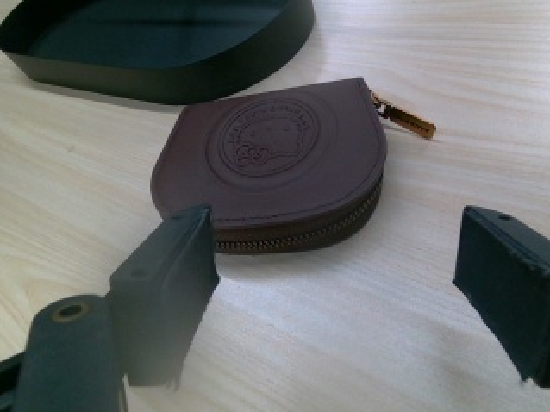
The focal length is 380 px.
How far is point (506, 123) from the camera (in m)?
0.181
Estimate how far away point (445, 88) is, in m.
0.203
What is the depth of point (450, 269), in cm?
14.8
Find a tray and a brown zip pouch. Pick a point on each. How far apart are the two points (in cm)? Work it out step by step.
Tray: pixel (159, 50), depth ≈ 29.5 cm
Brown zip pouch: pixel (275, 156), depth ≈ 16.8 cm
Gap across the image ≈ 14.2 cm
Depth gap = 29.5 - 16.8 = 12.7 cm
Distance = √(gap across the image² + depth gap²) = √(14.2² + 12.7²) = 19.1 cm
